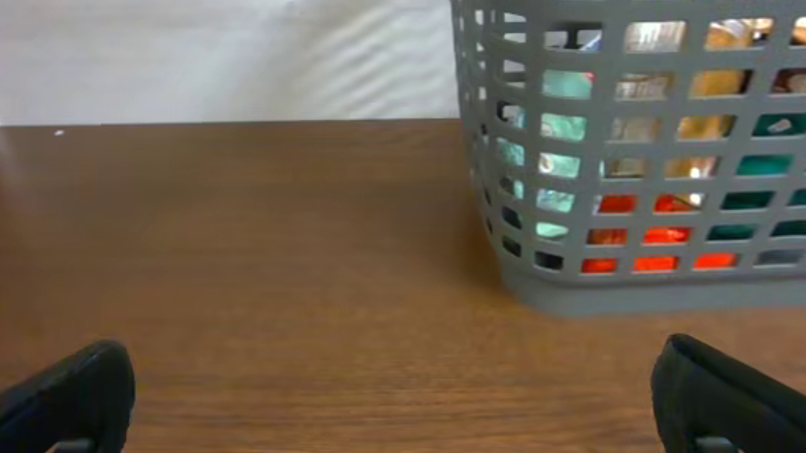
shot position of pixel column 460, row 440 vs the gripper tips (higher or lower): lower
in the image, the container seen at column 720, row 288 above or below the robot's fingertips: above
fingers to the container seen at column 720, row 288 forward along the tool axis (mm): 194
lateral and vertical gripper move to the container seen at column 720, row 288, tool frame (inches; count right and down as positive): +8.0, +5.1
